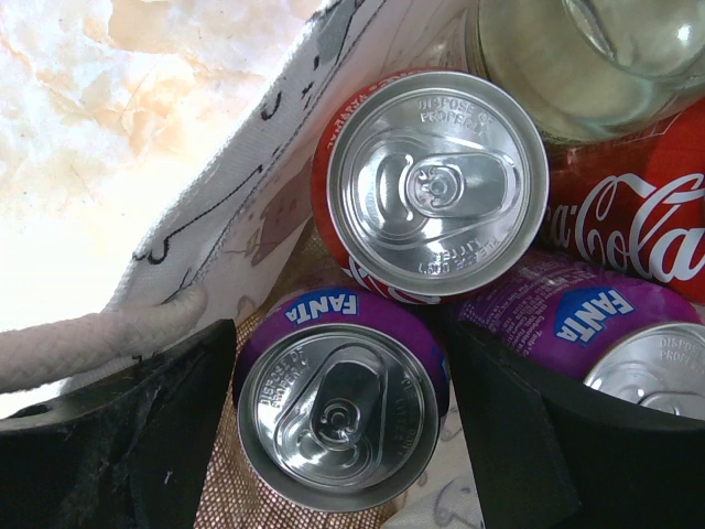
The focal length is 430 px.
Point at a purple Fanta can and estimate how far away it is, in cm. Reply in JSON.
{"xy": [342, 391], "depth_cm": 10.9}
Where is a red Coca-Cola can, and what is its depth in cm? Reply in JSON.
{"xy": [625, 197], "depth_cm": 11.9}
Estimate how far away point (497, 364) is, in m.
0.101
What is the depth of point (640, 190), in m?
0.114
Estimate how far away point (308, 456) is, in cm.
11.1
